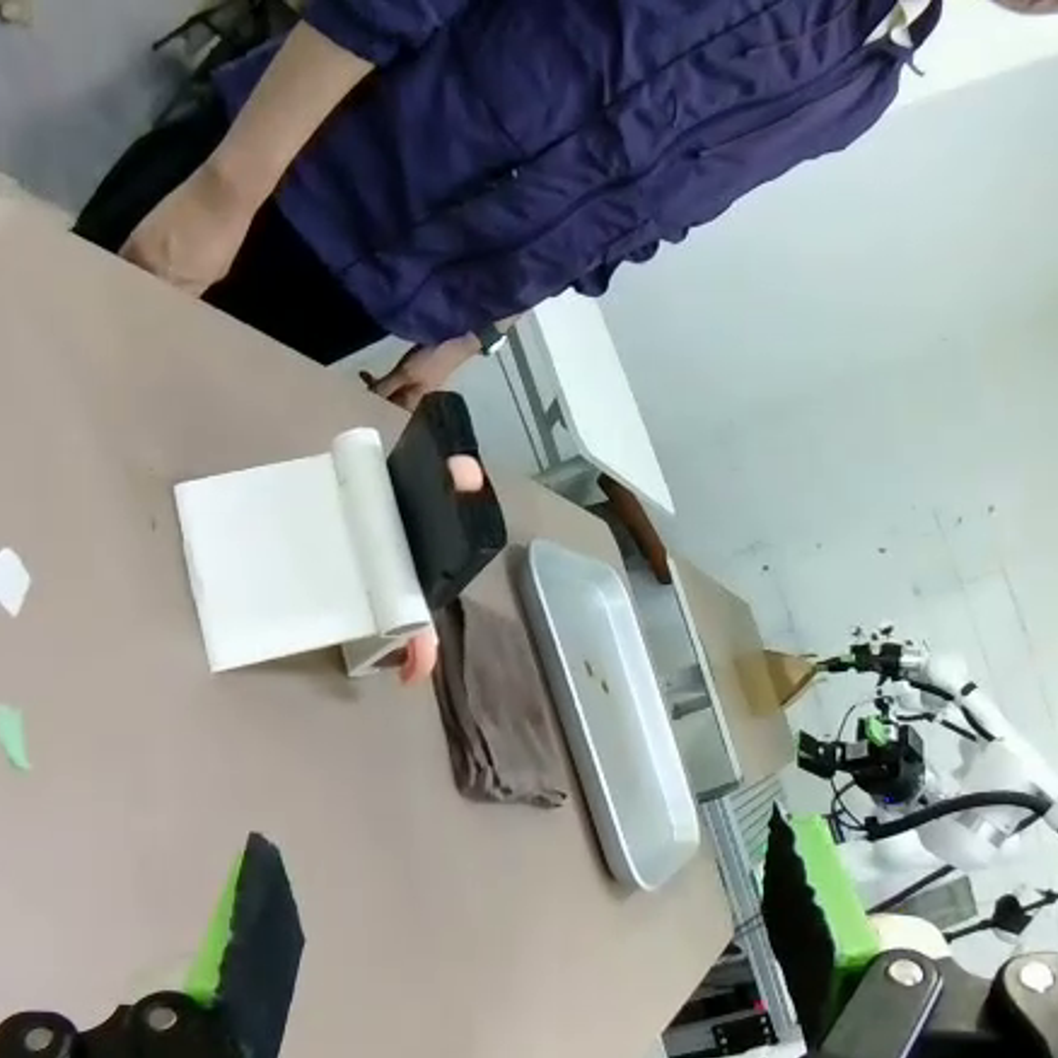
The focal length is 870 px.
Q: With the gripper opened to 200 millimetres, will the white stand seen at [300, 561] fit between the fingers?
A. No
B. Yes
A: B. Yes
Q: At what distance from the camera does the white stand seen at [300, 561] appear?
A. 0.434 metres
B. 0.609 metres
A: A. 0.434 metres
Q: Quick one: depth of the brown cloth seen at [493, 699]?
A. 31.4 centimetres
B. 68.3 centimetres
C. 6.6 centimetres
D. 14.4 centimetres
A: B. 68.3 centimetres
